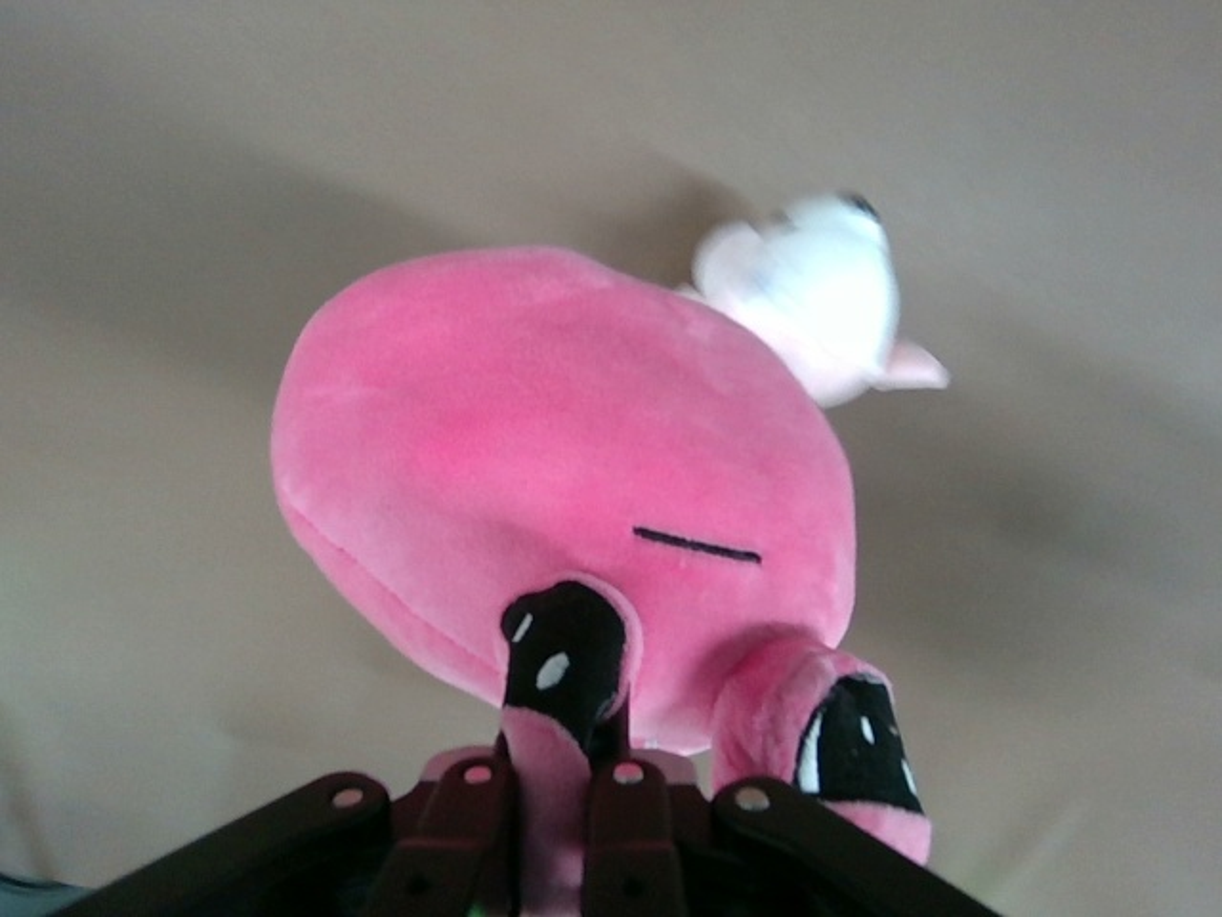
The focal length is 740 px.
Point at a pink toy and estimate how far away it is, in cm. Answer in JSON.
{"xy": [569, 486], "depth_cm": 18.2}
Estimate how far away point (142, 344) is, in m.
0.496
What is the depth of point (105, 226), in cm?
46.4
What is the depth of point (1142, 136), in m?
0.512
